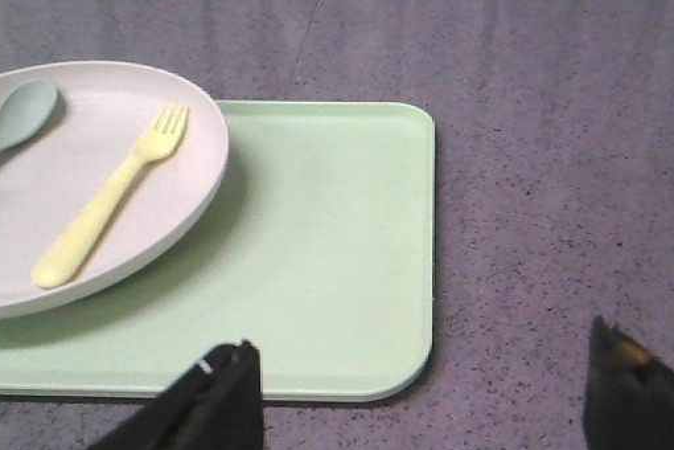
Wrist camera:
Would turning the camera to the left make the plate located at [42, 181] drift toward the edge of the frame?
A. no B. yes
A
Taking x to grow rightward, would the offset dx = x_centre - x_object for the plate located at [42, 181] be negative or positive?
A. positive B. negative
A
